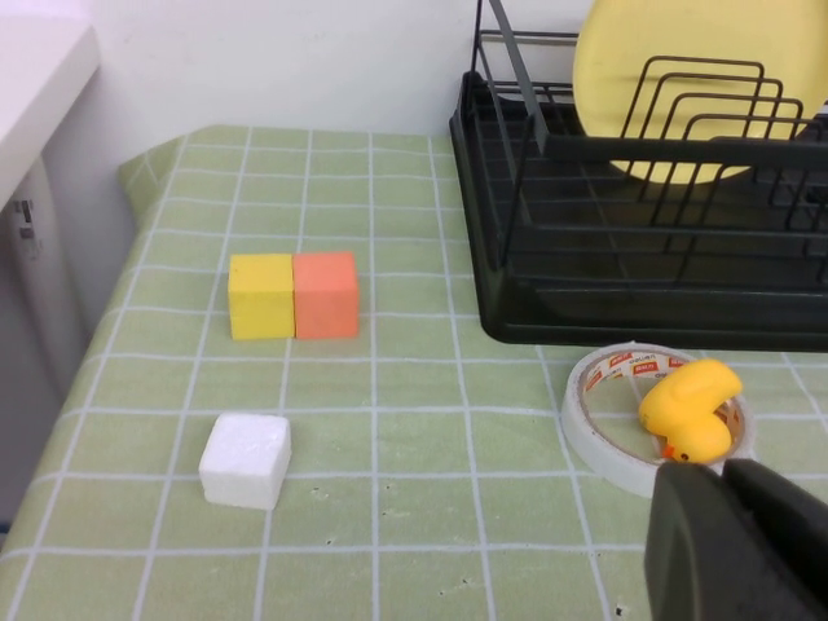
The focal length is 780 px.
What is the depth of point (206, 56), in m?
0.681
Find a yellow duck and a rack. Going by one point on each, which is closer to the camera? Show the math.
Yellow duck: pixel (688, 408), depth: about 39.9 cm
Rack: pixel (621, 312), depth: about 47.6 cm
Depths: 39.9 < 47.6
Answer: yellow duck
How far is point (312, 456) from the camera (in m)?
0.405
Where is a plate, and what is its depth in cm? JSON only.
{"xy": [686, 66], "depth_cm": 58.5}
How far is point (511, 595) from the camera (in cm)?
35.0
